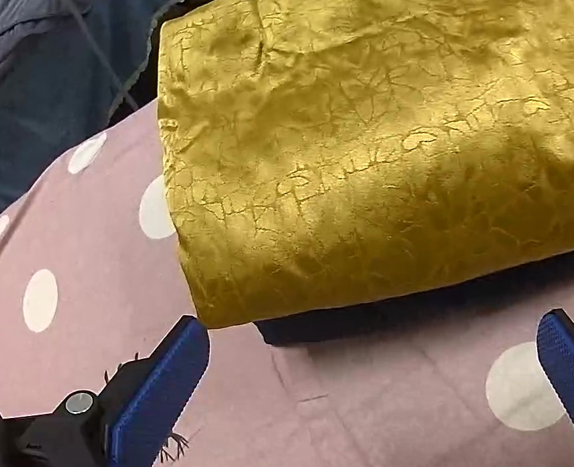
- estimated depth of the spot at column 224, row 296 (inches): 7.6
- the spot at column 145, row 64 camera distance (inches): 38.1
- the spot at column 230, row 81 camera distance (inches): 8.4
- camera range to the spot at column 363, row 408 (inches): 9.8
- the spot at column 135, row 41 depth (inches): 35.5
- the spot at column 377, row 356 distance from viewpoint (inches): 10.1
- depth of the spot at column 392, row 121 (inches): 6.4
